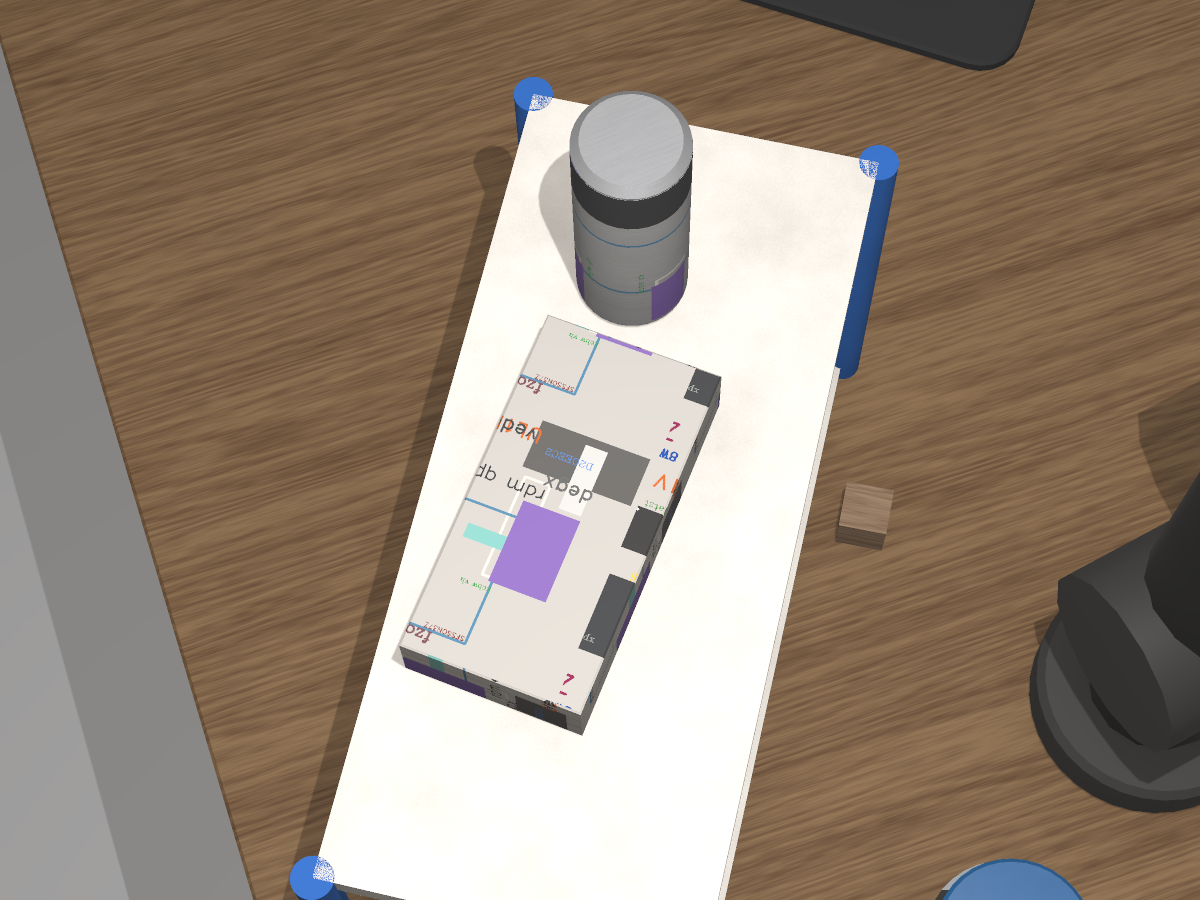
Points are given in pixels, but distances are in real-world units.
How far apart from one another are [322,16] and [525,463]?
0.510 metres

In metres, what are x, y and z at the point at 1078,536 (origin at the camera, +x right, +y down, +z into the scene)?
(0.268, 0.048, 1.368)

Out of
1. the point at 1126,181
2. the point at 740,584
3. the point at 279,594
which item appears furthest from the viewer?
the point at 1126,181

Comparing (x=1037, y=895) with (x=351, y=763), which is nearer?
(x=351, y=763)

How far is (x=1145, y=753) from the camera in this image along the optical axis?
1.284 meters

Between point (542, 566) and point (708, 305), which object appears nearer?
point (542, 566)

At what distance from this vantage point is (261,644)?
135.1cm

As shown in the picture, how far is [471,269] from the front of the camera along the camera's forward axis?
143.6 centimetres

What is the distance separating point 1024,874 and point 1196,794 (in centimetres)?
15.7

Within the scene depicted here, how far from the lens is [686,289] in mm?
1165

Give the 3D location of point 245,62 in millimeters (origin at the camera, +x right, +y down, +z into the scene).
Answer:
(-216, -236, 1492)

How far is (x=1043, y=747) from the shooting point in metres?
1.322

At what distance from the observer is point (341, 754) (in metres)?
1.327

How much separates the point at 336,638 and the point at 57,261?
1178 mm

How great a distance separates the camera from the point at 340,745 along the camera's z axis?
4.359ft

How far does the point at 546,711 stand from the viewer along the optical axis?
106.8cm

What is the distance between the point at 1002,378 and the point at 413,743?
0.481 meters
